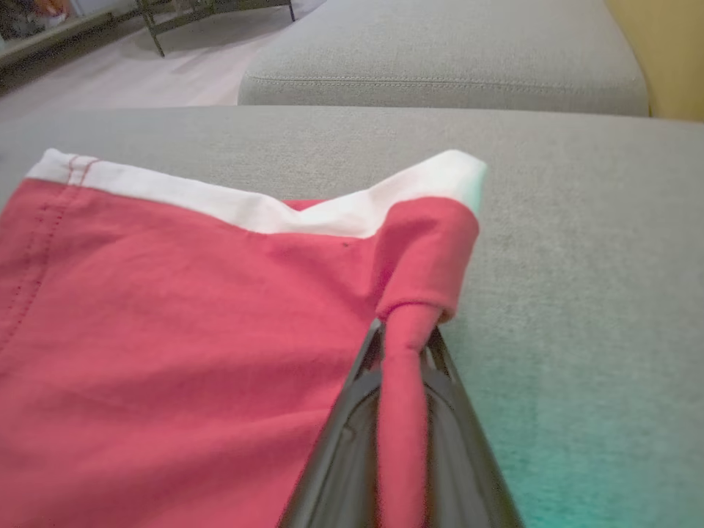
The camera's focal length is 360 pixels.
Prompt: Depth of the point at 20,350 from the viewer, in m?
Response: 0.140 m

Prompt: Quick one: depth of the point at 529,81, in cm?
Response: 38.9 cm

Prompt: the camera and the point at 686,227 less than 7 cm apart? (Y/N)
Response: N

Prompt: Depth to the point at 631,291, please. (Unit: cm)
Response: 13.6 cm

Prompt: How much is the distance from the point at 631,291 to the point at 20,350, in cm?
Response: 23.4 cm

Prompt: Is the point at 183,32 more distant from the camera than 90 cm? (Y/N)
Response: Y

